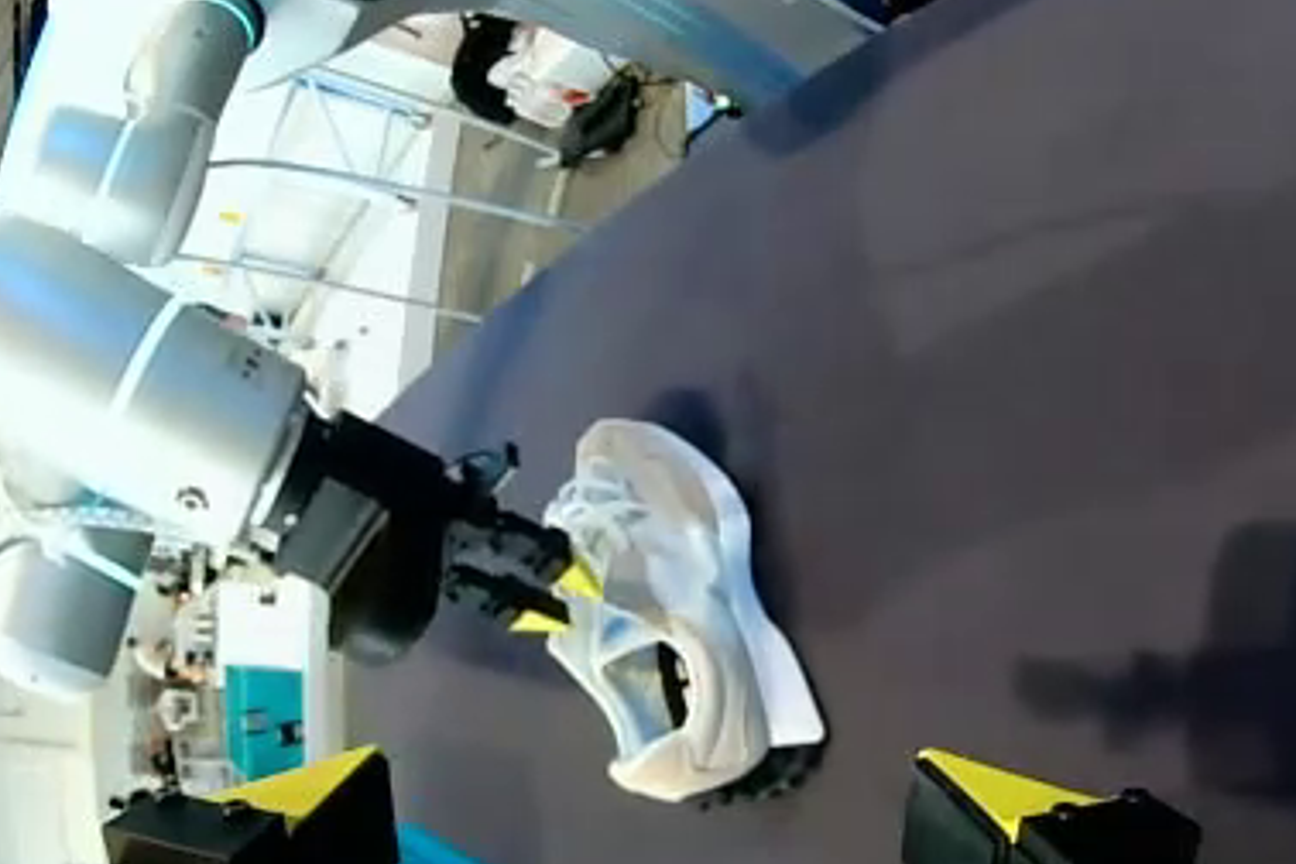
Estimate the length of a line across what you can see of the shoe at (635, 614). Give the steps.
Physical size ≈ 13.2 cm
Edges: (549, 647), (748, 573)
Apparent size = sqrt((748 - 549)^2 + (647 - 573)^2) = 212 px
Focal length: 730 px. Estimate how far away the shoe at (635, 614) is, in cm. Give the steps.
Distance from the camera = focal length * physical size / apparent size = 730 * 13.2 / 212 = 45.5 cm
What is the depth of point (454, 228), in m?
3.148
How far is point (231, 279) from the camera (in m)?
3.846
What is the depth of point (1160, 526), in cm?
27.7
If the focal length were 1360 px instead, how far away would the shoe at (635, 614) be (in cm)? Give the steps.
Distance from the camera = focal length * physical size / apparent size = 1360 * 13.2 / 212 = 84.7 cm
